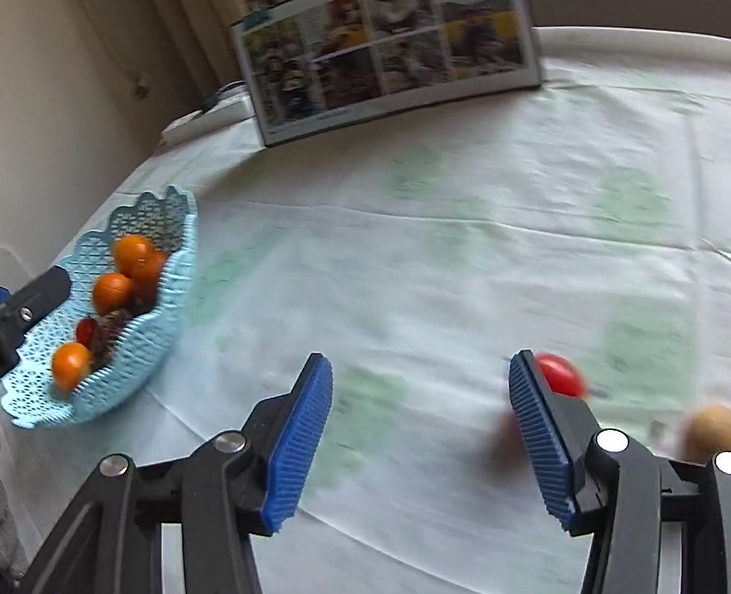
The blurred tan fruit at <717, 432> to the red tomato at <561, 373>, how far? 6.2 cm
Which is further off, the blurred tan fruit at <717, 432> or the spot at <392, 262>? The spot at <392, 262>
Report the depth value at the spot at <399, 530>. 14.1 cm
